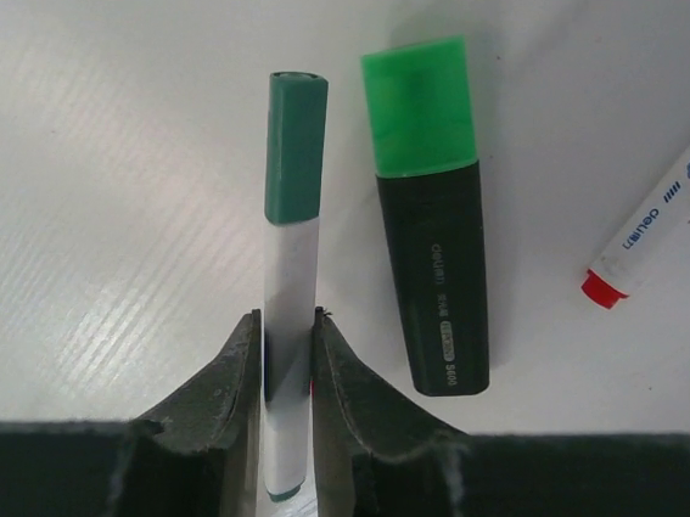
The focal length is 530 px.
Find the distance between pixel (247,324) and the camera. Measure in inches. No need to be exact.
5 in
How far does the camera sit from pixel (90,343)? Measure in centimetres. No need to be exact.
20 cm
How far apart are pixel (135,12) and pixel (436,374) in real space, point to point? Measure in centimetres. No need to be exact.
14 cm
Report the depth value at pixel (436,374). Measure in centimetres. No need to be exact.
17 cm
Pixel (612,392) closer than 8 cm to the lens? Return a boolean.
false
